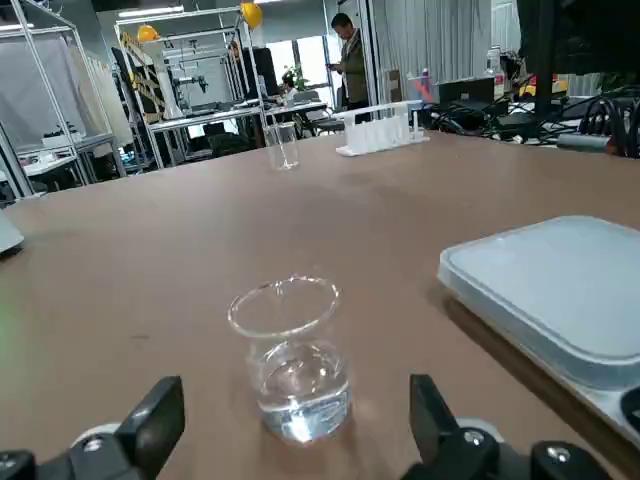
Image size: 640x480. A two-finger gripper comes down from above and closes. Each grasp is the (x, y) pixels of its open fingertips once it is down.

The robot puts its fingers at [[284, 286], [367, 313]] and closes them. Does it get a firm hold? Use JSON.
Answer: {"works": false, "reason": "off_balance"}

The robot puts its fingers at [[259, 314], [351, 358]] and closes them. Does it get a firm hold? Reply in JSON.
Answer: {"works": true}

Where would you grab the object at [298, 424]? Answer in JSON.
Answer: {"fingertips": [[216, 359], [355, 330]]}

